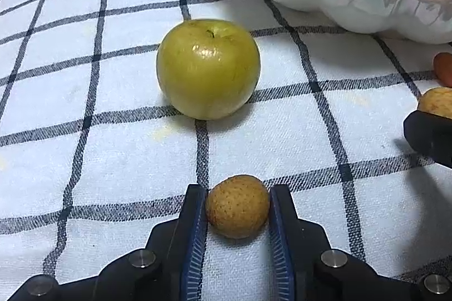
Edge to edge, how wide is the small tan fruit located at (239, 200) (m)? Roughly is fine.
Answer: 0.02 m
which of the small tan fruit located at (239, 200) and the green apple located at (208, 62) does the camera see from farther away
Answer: The green apple
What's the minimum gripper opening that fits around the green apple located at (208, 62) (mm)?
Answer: 45 mm
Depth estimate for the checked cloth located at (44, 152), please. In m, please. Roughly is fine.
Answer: 0.15 m
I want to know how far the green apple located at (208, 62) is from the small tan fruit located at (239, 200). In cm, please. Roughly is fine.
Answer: 6 cm
